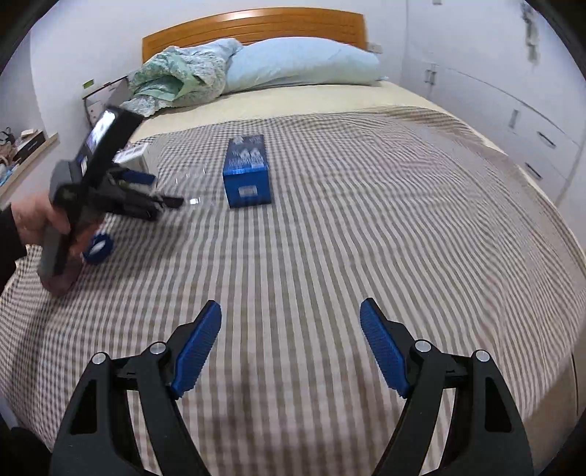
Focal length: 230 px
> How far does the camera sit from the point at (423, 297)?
19.7 centimeters.
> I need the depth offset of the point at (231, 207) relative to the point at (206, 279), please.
7.9 centimeters.
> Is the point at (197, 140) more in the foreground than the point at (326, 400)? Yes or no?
No.
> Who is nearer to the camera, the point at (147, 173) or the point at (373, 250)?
The point at (373, 250).
